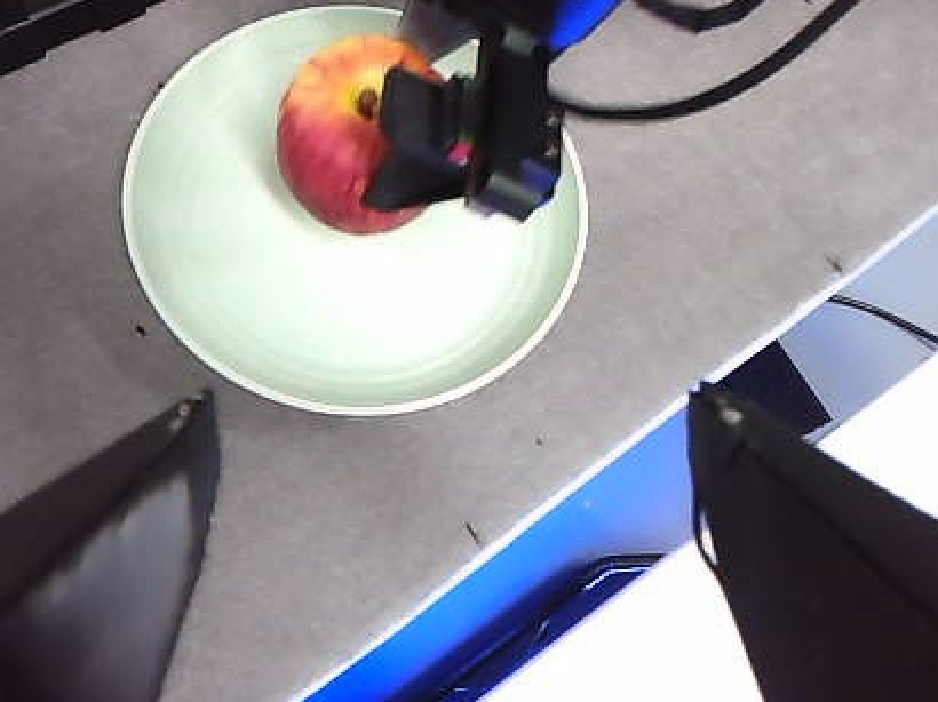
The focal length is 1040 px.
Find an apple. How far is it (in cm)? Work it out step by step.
Location: (351, 129)
Opposite edges: (339, 227), (364, 34)
Size in the image = sqrt((364 - 339)**2 + (227 - 34)**2) = 195 px
Physical size ~ 8.0 cm
Distance from the camera = focal length * physical size / size in the image = 1040 * 8.0 / 195 = 42.7 cm
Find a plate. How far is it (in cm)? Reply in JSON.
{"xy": [300, 325], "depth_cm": 43.6}
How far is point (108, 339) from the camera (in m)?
0.429
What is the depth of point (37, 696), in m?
0.086
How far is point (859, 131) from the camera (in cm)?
53.8
